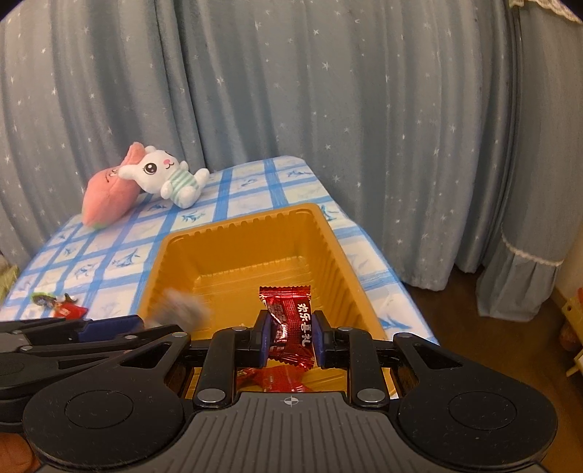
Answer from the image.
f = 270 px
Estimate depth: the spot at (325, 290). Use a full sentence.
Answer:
The distance from the camera to the spot at (325, 290) is 28.5 centimeters.
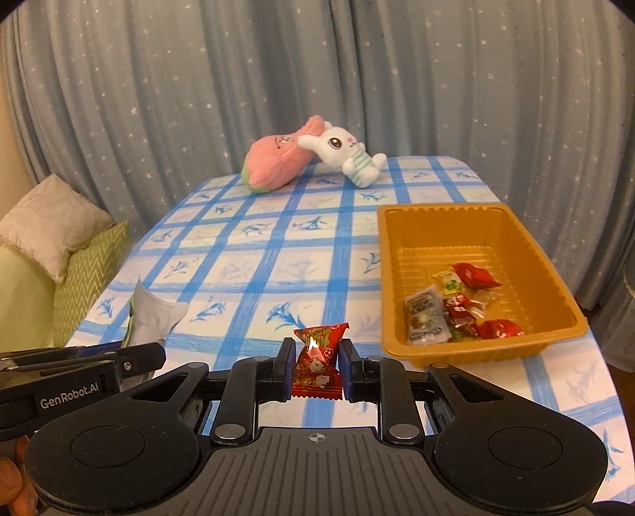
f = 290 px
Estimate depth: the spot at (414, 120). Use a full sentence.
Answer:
The distance from the camera to the spot at (414, 120) is 74.9 centimeters.
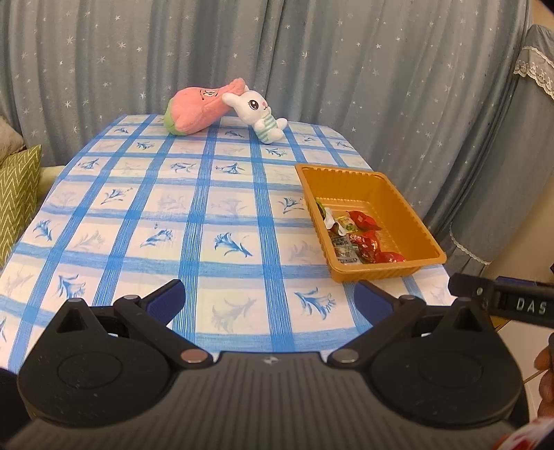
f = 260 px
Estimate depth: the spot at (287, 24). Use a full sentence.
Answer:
The distance from the camera to the spot at (287, 24) is 69.2 centimeters.
